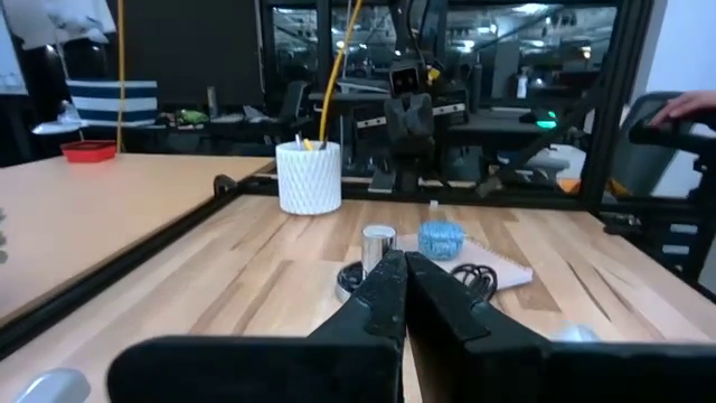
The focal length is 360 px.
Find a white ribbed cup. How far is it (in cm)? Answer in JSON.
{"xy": [309, 168], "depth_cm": 63.4}
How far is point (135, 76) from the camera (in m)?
2.388
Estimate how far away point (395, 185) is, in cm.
76.8
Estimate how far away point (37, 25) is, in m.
3.094
